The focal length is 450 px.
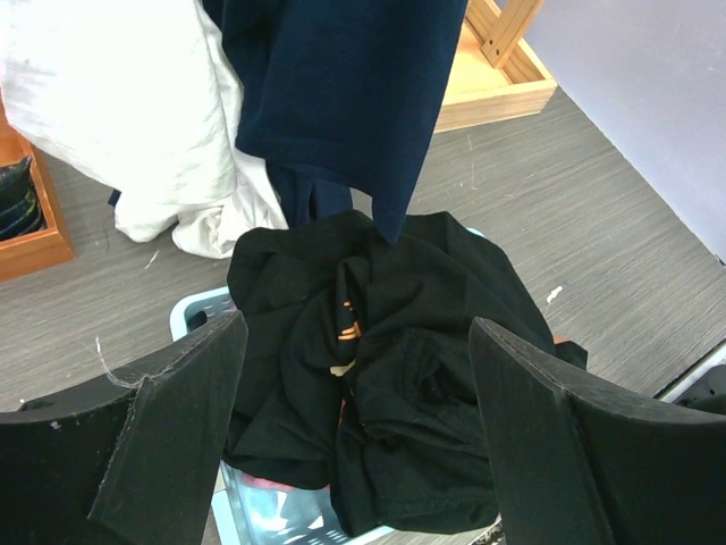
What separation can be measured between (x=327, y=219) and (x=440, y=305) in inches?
5.15

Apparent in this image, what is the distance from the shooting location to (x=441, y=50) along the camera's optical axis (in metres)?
0.214

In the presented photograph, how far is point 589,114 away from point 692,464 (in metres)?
0.816

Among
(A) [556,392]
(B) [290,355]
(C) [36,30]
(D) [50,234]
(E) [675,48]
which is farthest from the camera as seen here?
(E) [675,48]

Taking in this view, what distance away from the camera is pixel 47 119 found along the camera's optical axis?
22.8 cm

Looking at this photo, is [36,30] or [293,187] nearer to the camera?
[36,30]

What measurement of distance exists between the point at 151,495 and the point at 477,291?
0.729ft

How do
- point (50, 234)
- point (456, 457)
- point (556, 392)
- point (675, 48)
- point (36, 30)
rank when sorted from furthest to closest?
point (675, 48)
point (50, 234)
point (456, 457)
point (36, 30)
point (556, 392)

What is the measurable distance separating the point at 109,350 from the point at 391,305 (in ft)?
0.900

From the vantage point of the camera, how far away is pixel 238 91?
32.4cm

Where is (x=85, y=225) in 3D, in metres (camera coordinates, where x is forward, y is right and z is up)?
(0.443, -0.279, 0.049)

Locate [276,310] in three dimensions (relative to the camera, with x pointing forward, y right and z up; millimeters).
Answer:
(320, -62, -26)

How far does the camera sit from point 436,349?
10.33 inches

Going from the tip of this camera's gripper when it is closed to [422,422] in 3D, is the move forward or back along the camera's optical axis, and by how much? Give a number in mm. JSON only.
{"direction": "forward", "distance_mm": 97}

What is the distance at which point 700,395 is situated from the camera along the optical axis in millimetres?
493

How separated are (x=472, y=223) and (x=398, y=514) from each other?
0.370 m

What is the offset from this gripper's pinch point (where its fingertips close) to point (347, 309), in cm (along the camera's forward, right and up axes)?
(14.7, -0.8, -0.6)

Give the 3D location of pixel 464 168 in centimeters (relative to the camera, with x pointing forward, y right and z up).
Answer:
(59.3, 13.6, 14.1)

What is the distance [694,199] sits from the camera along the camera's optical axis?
26.40 inches

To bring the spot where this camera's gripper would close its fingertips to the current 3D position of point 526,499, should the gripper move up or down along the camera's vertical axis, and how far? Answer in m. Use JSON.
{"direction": "down", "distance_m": 0.033}

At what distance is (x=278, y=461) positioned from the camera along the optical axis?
0.323m

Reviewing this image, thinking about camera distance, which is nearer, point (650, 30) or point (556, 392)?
point (556, 392)

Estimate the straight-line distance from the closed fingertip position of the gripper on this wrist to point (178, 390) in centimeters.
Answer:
6.6

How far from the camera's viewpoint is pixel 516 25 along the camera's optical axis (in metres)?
0.636

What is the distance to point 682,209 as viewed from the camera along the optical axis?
2.254 ft

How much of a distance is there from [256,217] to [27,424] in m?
0.357

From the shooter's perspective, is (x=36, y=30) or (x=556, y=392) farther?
(x=36, y=30)
